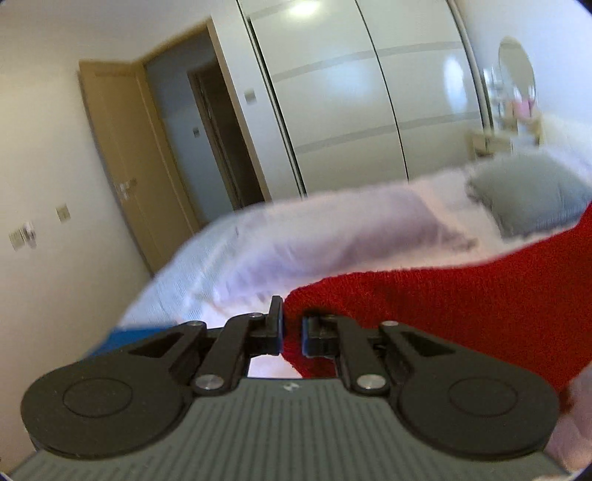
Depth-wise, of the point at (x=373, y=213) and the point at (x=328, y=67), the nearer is the point at (x=373, y=213).
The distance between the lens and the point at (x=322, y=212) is 3.0 feet.
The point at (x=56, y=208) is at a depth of 4.0 feet.
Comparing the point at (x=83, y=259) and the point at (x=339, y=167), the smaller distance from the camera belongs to the point at (x=83, y=259).
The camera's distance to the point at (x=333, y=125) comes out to 6.8 feet.
